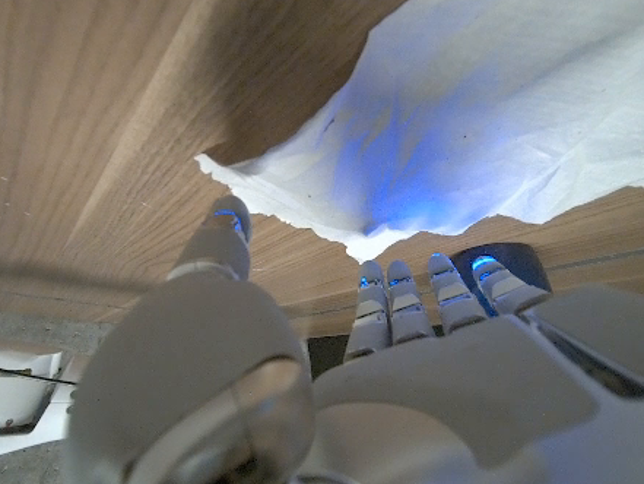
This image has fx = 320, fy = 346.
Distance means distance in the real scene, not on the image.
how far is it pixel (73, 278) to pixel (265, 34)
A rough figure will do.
16 inches
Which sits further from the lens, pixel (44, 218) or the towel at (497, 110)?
Pixel (44, 218)
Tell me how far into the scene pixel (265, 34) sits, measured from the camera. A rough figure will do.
4 inches
